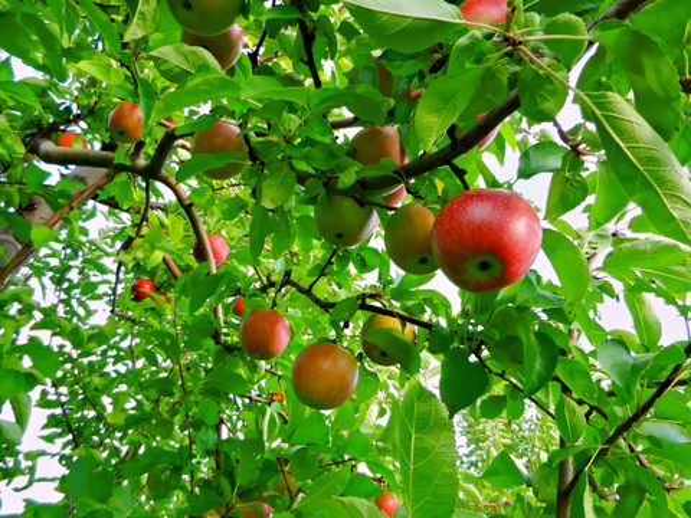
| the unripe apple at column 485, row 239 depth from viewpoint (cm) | 52.5 |
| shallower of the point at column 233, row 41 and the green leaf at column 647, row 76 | green leaf at column 647, row 76 |
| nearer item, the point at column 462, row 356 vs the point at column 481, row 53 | point at column 481, row 53 |
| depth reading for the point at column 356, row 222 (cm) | 67.5 |
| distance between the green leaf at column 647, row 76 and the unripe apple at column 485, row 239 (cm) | 15.3 |
